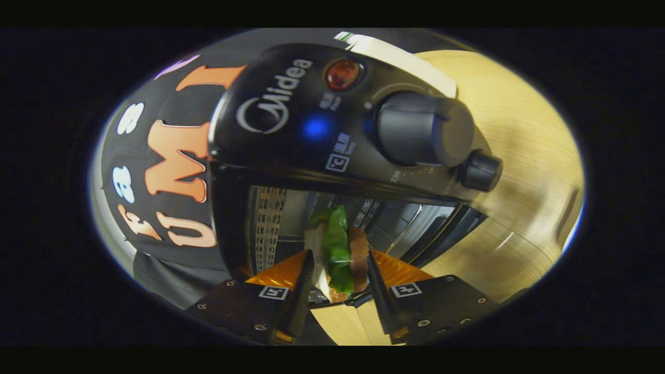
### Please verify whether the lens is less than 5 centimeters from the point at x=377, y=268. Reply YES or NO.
NO

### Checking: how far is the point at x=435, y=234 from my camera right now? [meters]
0.141 meters

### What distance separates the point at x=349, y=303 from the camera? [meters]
0.227 meters

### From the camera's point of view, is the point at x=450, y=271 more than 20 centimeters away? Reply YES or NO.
NO

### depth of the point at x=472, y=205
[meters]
0.125 meters

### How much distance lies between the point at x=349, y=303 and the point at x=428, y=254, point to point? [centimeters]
17.0 centimeters

